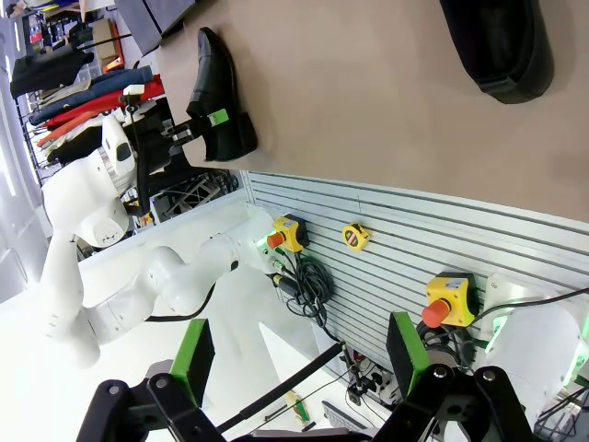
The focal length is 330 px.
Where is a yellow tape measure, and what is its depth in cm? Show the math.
Pixel: (354, 235)
Edge pixels: (345, 226), (365, 246)
Span in pixels = √((365 - 345)² + (246 - 226)²) = 28 px
Real span ≈ 6.1 cm
Depth = focal length × real span / span in pixels = 330 × 6.1 / 28 = 71.9 cm
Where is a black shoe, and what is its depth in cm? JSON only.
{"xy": [230, 140], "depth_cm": 59.1}
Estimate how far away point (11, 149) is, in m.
3.552
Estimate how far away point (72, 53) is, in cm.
137.4
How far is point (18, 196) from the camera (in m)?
3.615
